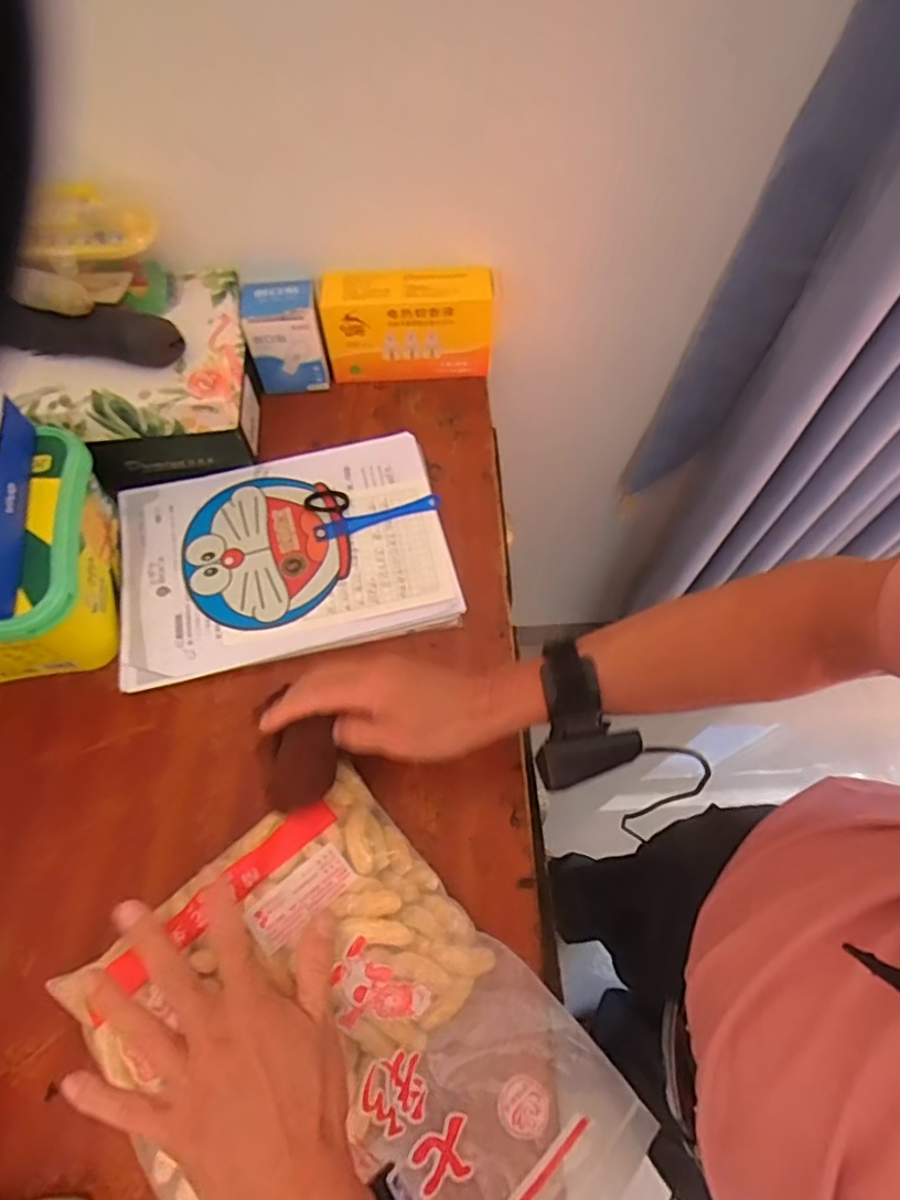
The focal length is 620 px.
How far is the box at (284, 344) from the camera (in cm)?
66.4
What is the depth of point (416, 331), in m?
0.642
